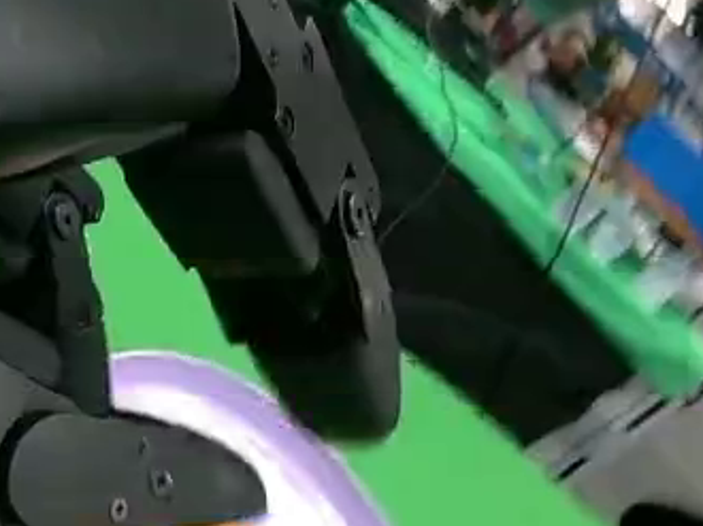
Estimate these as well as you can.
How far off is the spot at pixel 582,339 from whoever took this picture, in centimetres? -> 104.9 centimetres
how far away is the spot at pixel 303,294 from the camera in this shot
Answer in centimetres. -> 15.2 centimetres
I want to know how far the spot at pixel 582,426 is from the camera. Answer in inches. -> 42.8 inches
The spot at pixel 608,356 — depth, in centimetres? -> 105.1 centimetres
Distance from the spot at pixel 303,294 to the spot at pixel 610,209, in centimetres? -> 99.5 centimetres
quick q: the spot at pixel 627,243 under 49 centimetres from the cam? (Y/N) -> N
